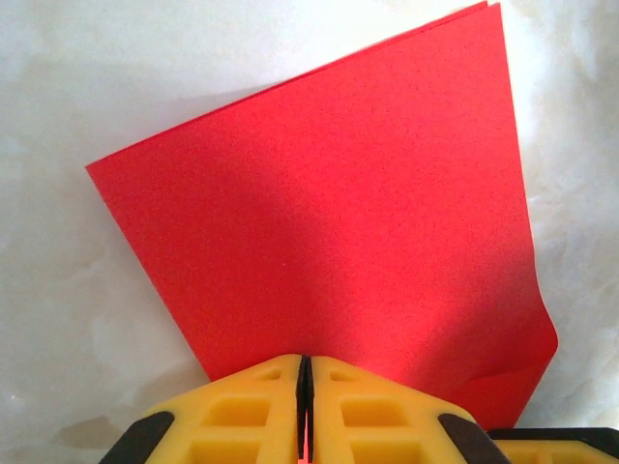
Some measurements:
the paper located at (329, 214) range from camera (millimetres) = 86
point-to-point distance the paper located at (329, 214)–the spot at pixel (570, 384) (millimetres) = 129
viewer distance to the spot at pixel (242, 134) (millimetres) = 74
the spot at pixel (309, 110) z distance from camera (millimetres) = 78
